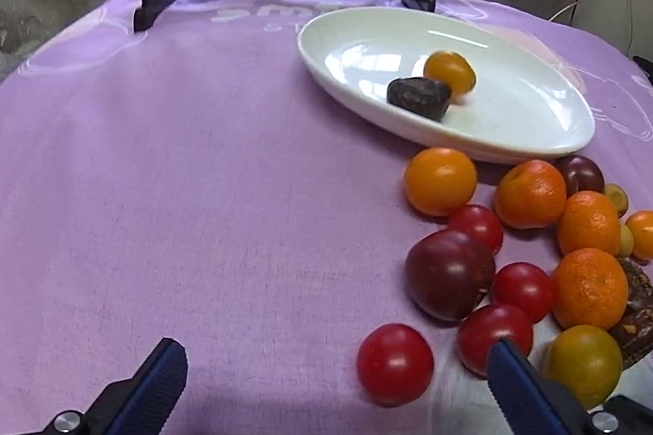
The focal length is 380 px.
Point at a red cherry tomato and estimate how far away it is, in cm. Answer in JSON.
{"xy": [394, 360], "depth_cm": 12.7}
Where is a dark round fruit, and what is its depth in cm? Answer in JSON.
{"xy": [449, 270], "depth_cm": 14.7}
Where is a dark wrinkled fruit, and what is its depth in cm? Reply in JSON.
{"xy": [425, 98], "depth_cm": 23.3}
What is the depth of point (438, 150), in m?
0.192
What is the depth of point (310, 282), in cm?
17.2
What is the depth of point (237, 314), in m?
0.158
